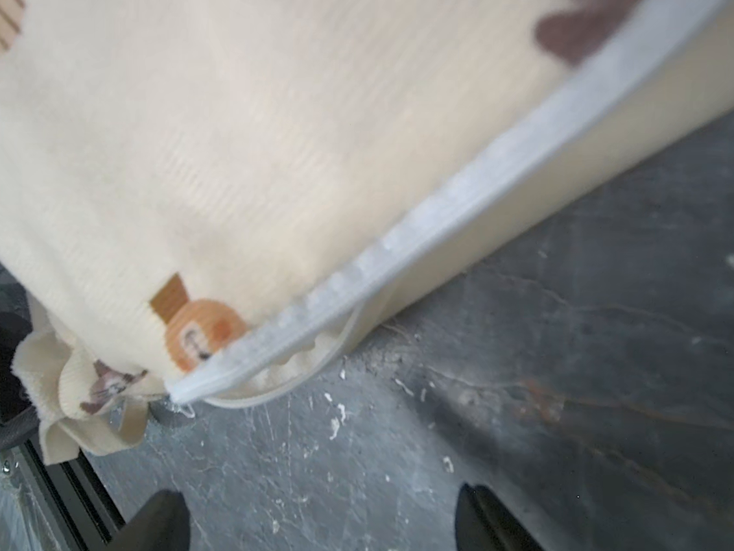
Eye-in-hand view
Shift the hand to face the pillowcase at (215,109): how much over and up or down?
2.0 centimetres to the left and 7.6 centimetres up
Estimate how far from the lens the pillowcase at (215,109) is.
About 7.9 centimetres
